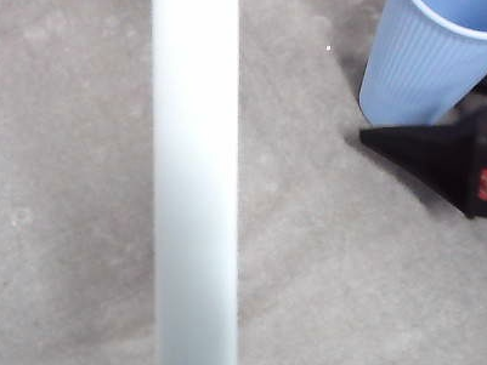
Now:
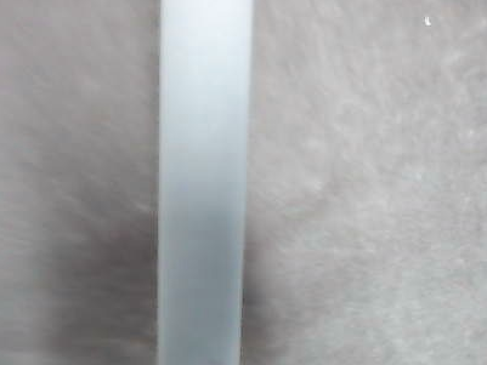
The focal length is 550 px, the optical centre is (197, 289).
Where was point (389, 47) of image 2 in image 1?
[304, 74]
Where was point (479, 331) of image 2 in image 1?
[405, 264]
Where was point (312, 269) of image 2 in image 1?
[282, 247]
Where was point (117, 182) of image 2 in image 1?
[135, 217]
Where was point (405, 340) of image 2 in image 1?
[355, 281]
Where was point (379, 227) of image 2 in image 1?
[323, 207]
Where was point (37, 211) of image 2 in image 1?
[86, 250]
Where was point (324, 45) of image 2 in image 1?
[257, 83]
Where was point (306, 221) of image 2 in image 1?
[271, 215]
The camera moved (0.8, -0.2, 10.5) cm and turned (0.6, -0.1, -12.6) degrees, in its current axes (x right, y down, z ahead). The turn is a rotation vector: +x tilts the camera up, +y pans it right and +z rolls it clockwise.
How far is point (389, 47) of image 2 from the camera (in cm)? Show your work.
Same point in image 1: (304, 74)
Lens distortion: small
Without the rotation = (304, 74) rotated by (-0.6, 0.1, 12.6) degrees = (348, 109)
Parallax in y = 109 - 47 = 62 px
Pixels from centre = 109 - 289 = -180 px
Depth = (focal length * move down - pixels from centre * move ahead) / parallax = (550 * (-0.2) - (-180) * 10.5) / 62 = (-110 - (-1890)) / 62 = 1780 / 62 = 28.7 cm
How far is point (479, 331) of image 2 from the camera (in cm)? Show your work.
Same point in image 1: (405, 264)
Lens distortion: small
Without the rotation = (405, 264) rotated by (-0.6, 0.1, 12.6) degrees = (406, 316)
Parallax in x = 406 - 479 = -73 px
Pixels from centre = 406 - 197 = 209 px
Depth = (focal length * move right - pixels from centre * move ahead) / parallax = (550 * 0.8 - 209 * 10.5) / (-73) = (440 - 2194.5) / (-73) = -1754.5 / (-73) = 24.0 cm
